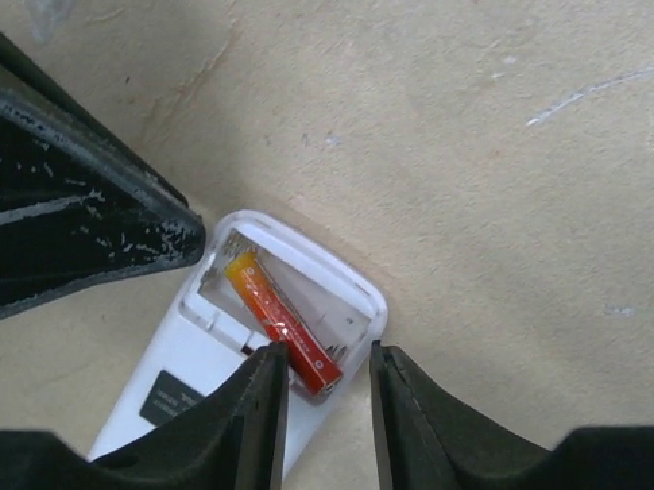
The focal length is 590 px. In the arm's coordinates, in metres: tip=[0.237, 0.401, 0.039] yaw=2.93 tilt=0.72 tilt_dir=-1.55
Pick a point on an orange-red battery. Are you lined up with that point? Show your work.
Orange-red battery: pixel (316, 369)
Going straight down, the gripper lands at: (344, 323)
Error right in the picture ≈ -0.005 m
Error up in the picture ≈ -0.008 m
Picture right, in the arm's axes = (cos(yaw), sin(yaw)) = (cos(2.93), sin(2.93)) = (-0.978, 0.210)
Picture up, in the arm's axes = (-sin(yaw), cos(yaw)) = (-0.210, -0.978)
Move = error right · picture right + error up · picture up = -0.005 · (-0.978, 0.210) + (-0.008) · (-0.210, -0.978) = (0.007, 0.007) m
Target = tip + move = (0.237, 0.401) + (0.007, 0.007) = (0.244, 0.408) m
Distance to move = √(0.007² + 0.007²) = 0.010 m
Lined up (within 0.02 m)? 0.010 < 0.02, so yes
